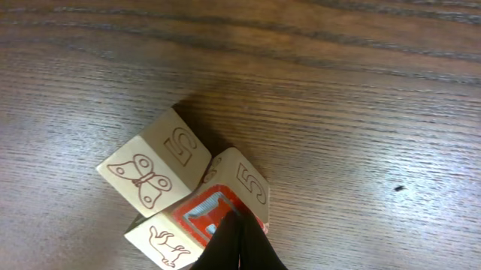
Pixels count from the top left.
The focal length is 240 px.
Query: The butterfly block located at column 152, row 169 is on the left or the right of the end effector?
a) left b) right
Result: a)
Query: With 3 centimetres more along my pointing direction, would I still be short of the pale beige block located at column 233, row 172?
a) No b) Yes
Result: a)
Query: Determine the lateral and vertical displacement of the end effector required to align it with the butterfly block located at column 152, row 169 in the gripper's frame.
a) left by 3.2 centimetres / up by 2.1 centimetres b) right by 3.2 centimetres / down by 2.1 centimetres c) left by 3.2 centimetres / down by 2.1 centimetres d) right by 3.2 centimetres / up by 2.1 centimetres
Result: a)
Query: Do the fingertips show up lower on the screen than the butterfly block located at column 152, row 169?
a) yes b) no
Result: a)
